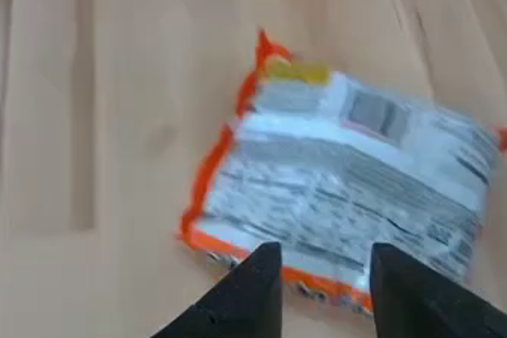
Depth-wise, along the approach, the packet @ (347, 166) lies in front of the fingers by 4 in.
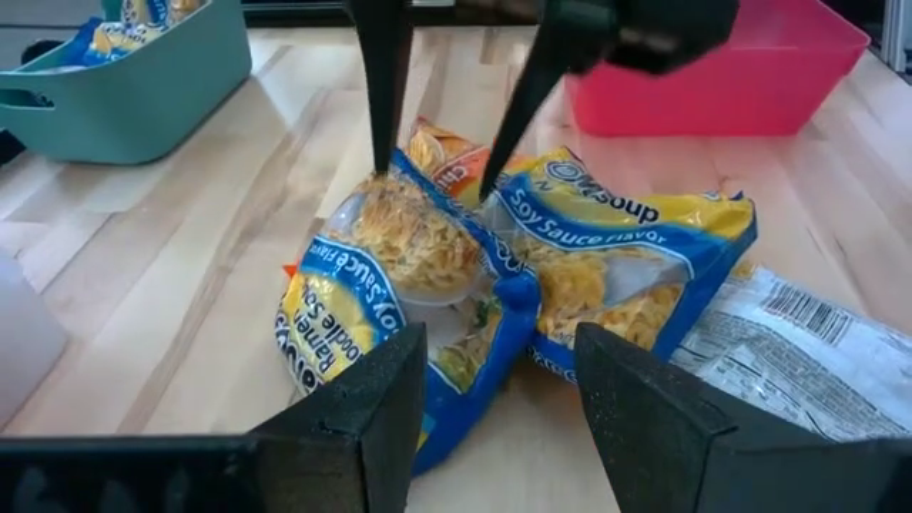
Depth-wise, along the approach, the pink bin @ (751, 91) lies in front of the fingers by 9 in.
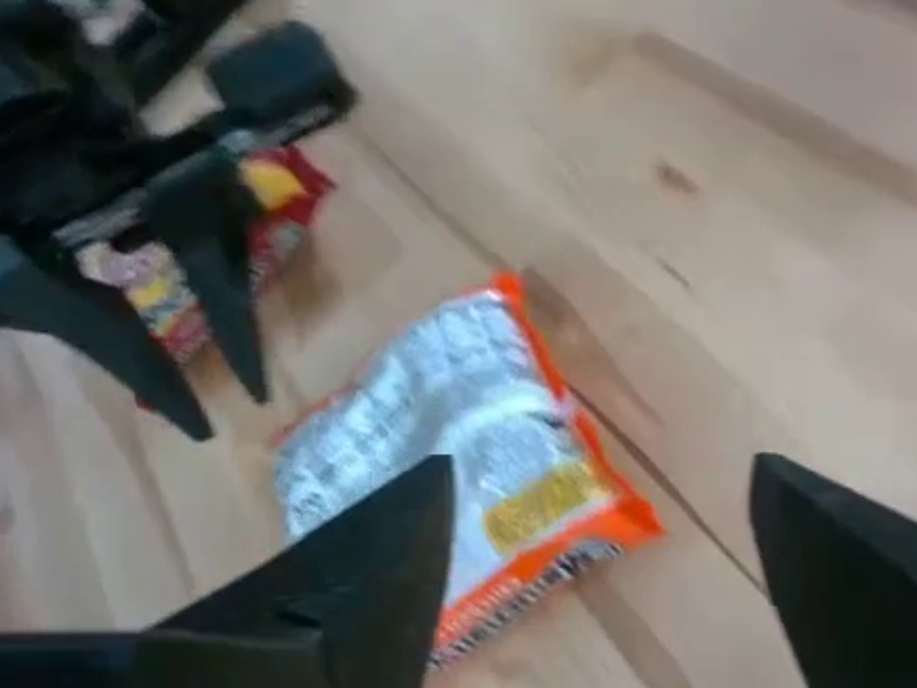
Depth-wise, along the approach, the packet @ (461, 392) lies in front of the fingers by 4 in.
